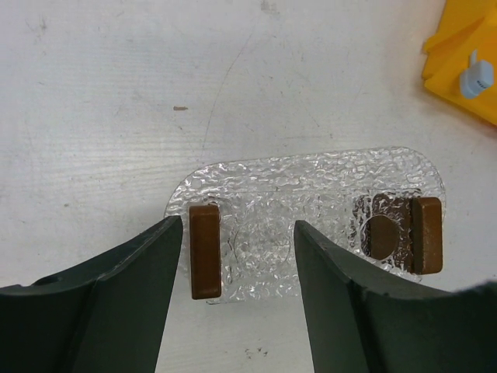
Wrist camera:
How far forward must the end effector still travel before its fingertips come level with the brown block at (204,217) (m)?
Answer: Roughly 0.024 m ahead of the tips.
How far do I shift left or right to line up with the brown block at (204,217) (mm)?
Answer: From here, 21 mm to the left.
